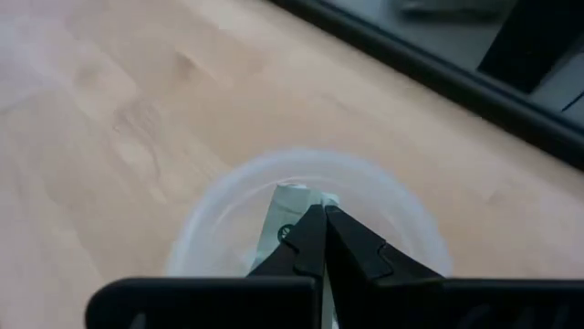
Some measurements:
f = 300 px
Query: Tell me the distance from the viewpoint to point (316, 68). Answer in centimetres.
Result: 25
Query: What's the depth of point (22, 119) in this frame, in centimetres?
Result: 22
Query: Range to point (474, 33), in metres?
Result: 1.59
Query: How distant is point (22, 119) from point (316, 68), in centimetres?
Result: 23
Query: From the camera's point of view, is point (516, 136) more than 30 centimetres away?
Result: No.
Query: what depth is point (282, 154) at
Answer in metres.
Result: 0.14
